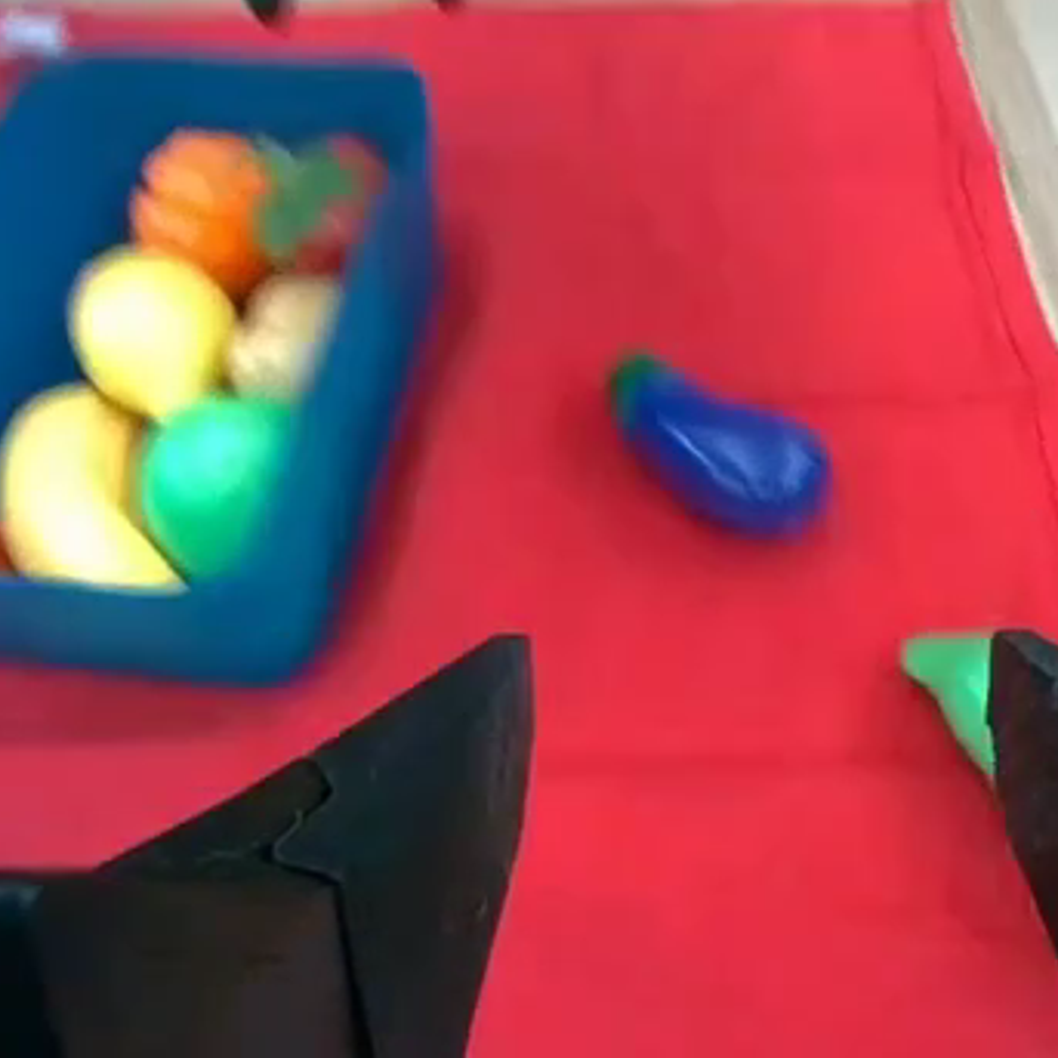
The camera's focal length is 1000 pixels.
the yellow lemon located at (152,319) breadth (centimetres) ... 4.6
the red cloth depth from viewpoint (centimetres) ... 36.6
